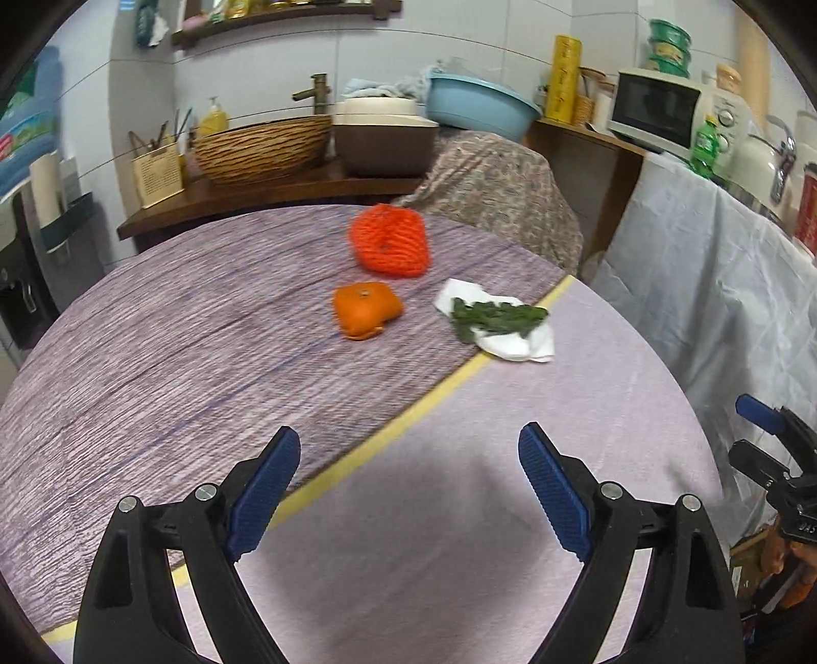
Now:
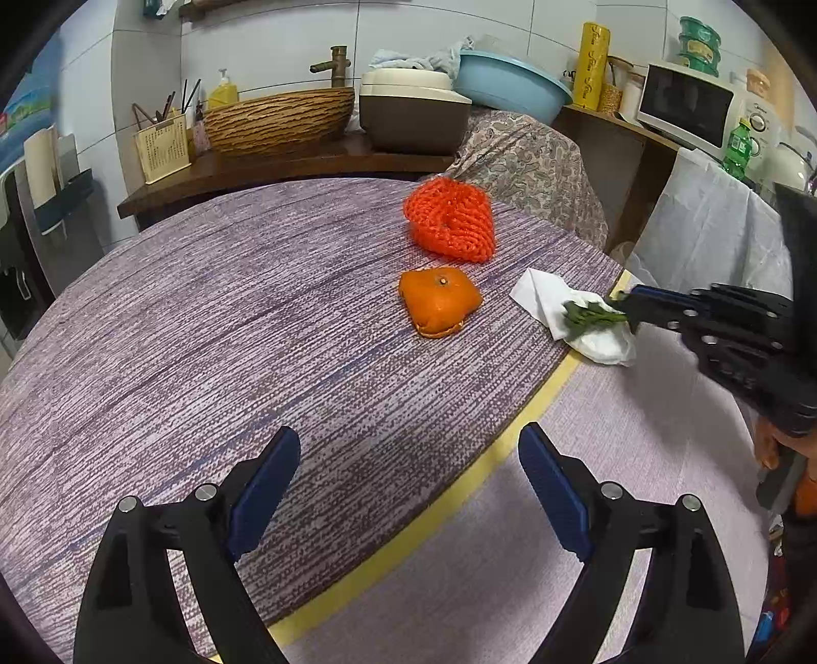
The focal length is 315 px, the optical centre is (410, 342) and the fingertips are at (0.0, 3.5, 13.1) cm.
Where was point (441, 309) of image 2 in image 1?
[361, 316]
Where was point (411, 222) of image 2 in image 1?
[354, 245]
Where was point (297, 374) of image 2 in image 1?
[249, 367]
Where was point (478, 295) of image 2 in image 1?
[403, 305]
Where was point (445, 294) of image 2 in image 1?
[365, 304]
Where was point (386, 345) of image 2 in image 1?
[318, 345]
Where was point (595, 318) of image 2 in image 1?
[504, 319]
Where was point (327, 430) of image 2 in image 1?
[264, 408]
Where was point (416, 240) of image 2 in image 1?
[361, 260]
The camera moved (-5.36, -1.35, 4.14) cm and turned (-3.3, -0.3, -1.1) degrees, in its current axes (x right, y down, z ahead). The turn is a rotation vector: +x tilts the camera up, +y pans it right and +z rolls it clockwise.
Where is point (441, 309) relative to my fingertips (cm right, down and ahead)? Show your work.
In image 1: (361, 316)
Lens distortion: small
Corrected for the turn = (361, 316) rotated by (3.3, 0.3, 1.1) degrees = (363, 297)
Disparity in x = 363 - 441 = -78 px
Pixels from centre = 363 - 410 = -47 px
Depth = (focal length · move right - pixels from centre · move ahead) / disparity = (315 · (-5.36) - (-47) · 4.14) / (-78) = (-1688.4 - (-194.58)) / (-78) = -1493.82 / (-78) = 19.2 cm
Right of the camera = (x - centre x) · depth / focal length = (441 - 410) · 19.2 / 315 = 1.9 cm
Down from the camera = (y - centre y) · depth / focal length = (309 - 342) · 19.2 / 315 = -2.0 cm
From the fingertips = (right, down, depth) - fingertips = (1.9, -2.0, 19.2) - (0.0, 3.5, 13.1) = (1.9, -5.5, 6.1) cm
Is that point where the fingertips would close? no
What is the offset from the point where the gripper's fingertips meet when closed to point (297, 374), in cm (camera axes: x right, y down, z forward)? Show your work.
In image 1: (249, 367)
Lens distortion: too large to triangulate
Depth by eye ≈ 16.8 cm
Right of the camera ≈ -6.3 cm
Down from the camera ≈ 1.8 cm
From the fingertips = (right, down, depth) - fingertips = (-6.3, 1.8, 16.8) - (0.0, 3.5, 13.1) = (-6.3, -1.7, 3.7) cm
Is that point where the fingertips would close? no
